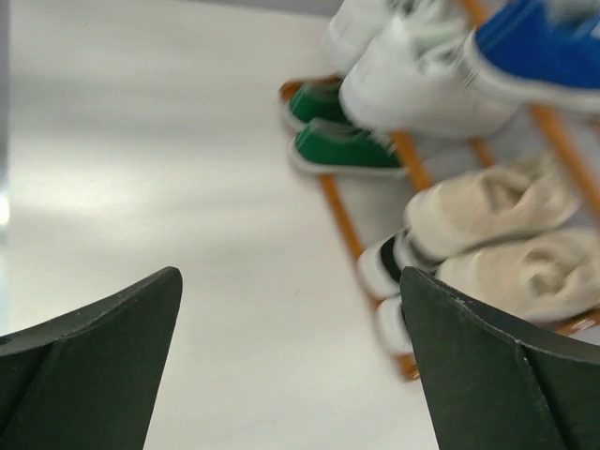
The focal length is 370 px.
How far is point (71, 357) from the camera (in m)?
0.075
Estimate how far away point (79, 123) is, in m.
0.499
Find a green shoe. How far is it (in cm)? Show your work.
Pixel: (328, 147)
Opposite edges: (347, 173), (348, 127)
Apparent size = √((348 − 347)² + (173 − 127)²) = 46 px
Actual size ≈ 7.1 cm
Distance = focal length × actual size ÷ apparent size = 370 × 7.1 ÷ 46 = 57.1 cm
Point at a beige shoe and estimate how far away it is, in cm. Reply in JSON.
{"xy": [542, 278], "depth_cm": 34.1}
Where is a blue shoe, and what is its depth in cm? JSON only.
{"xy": [534, 53], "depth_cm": 29.4}
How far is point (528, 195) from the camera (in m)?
0.373
